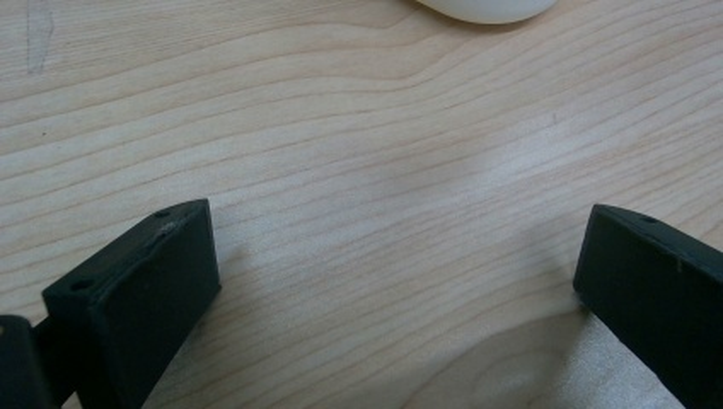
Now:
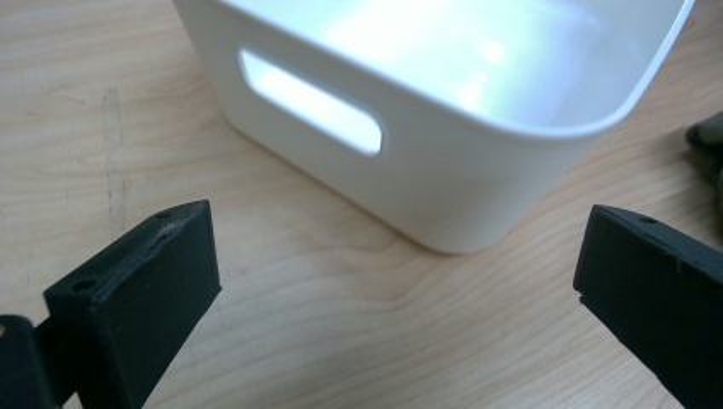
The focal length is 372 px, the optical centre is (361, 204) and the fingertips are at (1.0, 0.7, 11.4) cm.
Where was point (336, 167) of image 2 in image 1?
out of view
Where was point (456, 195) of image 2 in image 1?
out of view
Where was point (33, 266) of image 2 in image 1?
out of view
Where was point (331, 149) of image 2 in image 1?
out of view
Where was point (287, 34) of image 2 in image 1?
out of view
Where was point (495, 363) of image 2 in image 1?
[541, 152]
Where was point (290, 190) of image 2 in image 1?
out of view
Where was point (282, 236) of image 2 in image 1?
[252, 9]
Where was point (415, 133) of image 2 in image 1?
out of view
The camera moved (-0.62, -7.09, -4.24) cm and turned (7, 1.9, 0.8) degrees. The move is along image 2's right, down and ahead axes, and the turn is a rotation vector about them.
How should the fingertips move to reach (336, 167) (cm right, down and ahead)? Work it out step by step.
Same point in image 1: out of view, so can't triangulate
Estimated depth: about 17.3 cm
Right of the camera = (x - centre x) * depth / focal length = (336 - 361) * 17.3 / 372 = -1.2 cm
Down from the camera = (y - centre y) * depth / focal length = (167 - 204) * 17.3 / 372 = -1.7 cm
Offset = (right, down, depth) - fingertips = (-1.2, -1.7, 17.3) - (1.0, 0.7, 11.4) = (-2.2, -2.4, 5.9) cm
If I closed now, would that point be between the fingertips? no
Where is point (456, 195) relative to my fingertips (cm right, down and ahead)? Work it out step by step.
Same point in image 1: out of view, so can't triangulate
Estimated depth: about 13.5 cm
Right of the camera = (x - centre x) * depth / focal length = (456 - 361) * 13.5 / 372 = 3.4 cm
Down from the camera = (y - centre y) * depth / focal length = (195 - 204) * 13.5 / 372 = -0.3 cm
Offset = (right, down, depth) - fingertips = (3.4, -0.3, 13.5) - (1.0, 0.7, 11.4) = (2.4, -1.0, 2.1) cm
If I closed now, would that point be between the fingertips? no
